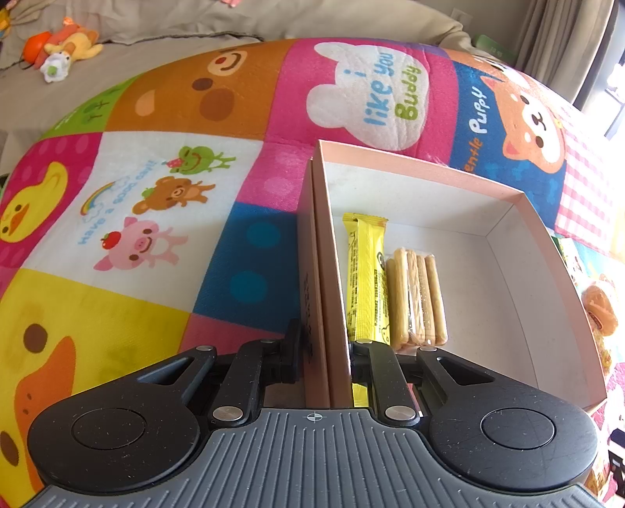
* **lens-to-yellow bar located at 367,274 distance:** 17.7 cm
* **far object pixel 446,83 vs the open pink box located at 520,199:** pixel 446,83
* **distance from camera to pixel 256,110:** 26.5 cm
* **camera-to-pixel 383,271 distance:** 18.4 cm
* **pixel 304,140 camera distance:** 27.9 cm
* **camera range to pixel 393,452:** 4.7 cm
